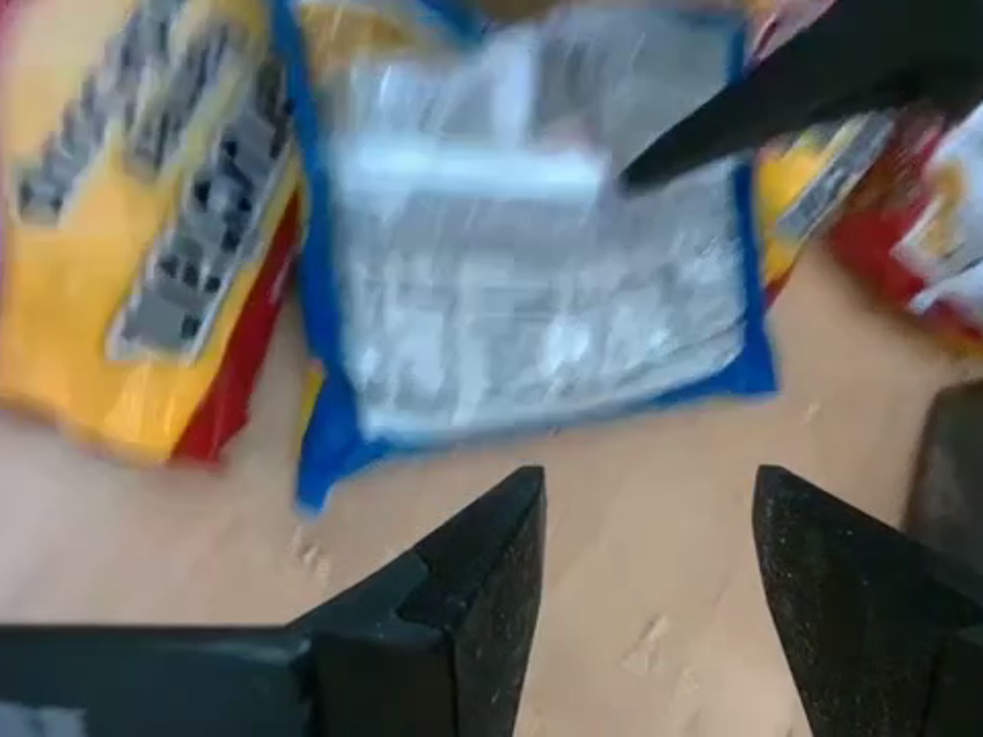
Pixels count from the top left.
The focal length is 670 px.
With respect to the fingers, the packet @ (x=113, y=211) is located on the left.
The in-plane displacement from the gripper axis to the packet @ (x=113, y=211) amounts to 9 cm left and 4 cm up.
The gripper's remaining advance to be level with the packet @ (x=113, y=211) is 2 cm.
